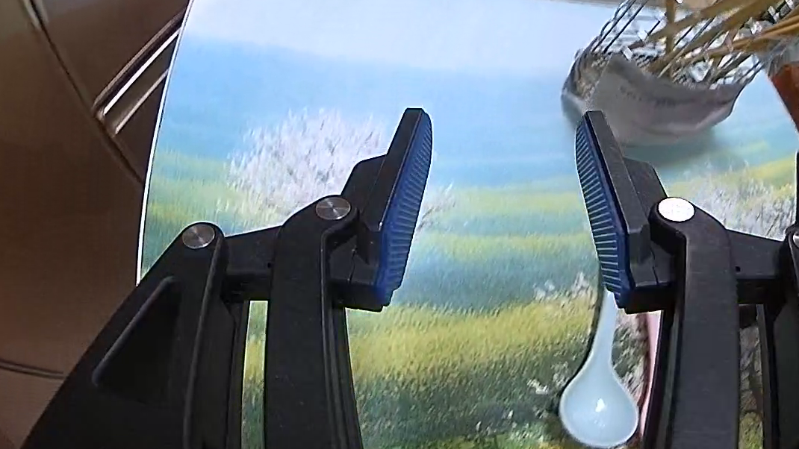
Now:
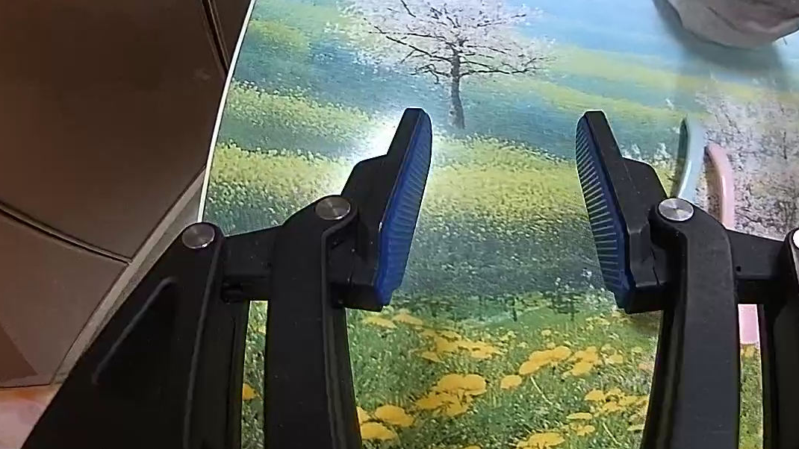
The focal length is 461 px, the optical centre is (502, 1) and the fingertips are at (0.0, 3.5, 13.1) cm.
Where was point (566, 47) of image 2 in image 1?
[465, 190]
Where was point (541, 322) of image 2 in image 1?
out of view
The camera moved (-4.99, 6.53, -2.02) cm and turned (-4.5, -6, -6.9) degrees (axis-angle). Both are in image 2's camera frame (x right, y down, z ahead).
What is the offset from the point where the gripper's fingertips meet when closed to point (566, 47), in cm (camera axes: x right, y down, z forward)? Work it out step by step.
Match in image 1: (465, 190)
Lens distortion: too large to triangulate
Estimated depth: about 30.7 cm
Right of the camera = (x - centre x) * depth / focal length = (566 - 502) * 30.7 / 461 = 4.3 cm
Down from the camera = (y - centre y) * depth / focal length = (47 - 1) * 30.7 / 461 = 3.1 cm
Offset = (right, down, depth) - fingertips = (4.3, 3.1, 30.7) - (0.0, 3.5, 13.1) = (4.3, -0.4, 17.6) cm
Between the fingers? no
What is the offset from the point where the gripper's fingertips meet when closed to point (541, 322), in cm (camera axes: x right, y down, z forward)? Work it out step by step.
Match in image 1: out of view, so can't triangulate
Estimated depth: about 19.0 cm
Right of the camera: about 2.0 cm
Down from the camera: about 16.2 cm
Offset = (right, down, depth) - fingertips = (2.0, 16.2, 19.0) - (0.0, 3.5, 13.1) = (2.0, 12.7, 5.9) cm
Between the fingers? no
